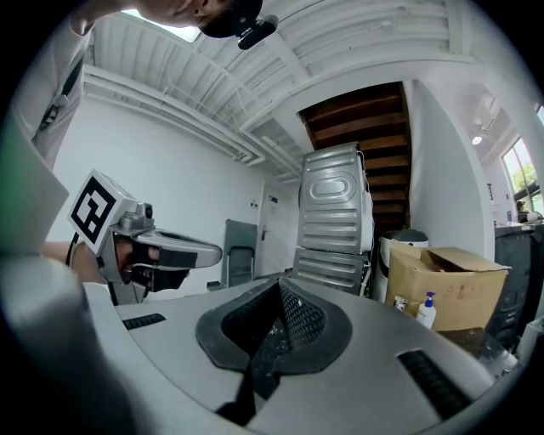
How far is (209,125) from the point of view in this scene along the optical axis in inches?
57.02

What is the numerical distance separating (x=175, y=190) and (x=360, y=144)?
2.515 m

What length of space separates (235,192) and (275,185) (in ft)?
3.733

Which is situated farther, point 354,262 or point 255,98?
point 255,98

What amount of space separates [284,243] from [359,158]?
2.714 meters

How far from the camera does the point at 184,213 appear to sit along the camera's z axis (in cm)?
156.2

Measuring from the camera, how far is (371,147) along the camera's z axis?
4.097 feet

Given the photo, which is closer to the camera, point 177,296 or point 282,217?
point 177,296

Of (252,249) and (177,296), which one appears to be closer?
(177,296)

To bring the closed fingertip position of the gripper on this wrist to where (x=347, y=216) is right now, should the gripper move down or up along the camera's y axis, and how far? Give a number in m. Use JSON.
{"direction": "up", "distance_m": 0.054}

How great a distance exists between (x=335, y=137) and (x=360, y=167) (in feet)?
2.975

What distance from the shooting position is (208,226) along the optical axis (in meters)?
1.824

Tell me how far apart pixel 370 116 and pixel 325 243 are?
1568mm

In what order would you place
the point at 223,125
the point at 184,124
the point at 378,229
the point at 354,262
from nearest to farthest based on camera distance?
the point at 354,262, the point at 184,124, the point at 223,125, the point at 378,229

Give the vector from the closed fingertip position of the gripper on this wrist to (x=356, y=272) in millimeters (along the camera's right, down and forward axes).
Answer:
(506, 295, 579)

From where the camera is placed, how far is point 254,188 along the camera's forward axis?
254.8 cm

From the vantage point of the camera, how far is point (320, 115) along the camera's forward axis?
127.3 centimetres

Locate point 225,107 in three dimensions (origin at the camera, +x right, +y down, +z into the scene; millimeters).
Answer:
(-720, -1553, 1435)

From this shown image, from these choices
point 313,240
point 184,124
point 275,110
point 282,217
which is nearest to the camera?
point 313,240

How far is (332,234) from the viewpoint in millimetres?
826

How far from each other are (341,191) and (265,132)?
5.715 feet

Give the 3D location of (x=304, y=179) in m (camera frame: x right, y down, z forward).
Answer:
(0.239, -0.308, 1.042)

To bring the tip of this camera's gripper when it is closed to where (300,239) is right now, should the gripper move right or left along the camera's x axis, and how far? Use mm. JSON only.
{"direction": "right", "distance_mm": 194}

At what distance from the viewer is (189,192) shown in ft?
5.315

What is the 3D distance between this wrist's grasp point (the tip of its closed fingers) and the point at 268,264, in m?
2.873

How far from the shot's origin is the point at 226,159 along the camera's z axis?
206.7cm

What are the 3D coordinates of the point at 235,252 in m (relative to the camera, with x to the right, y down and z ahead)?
(-0.651, 0.576, 1.935)
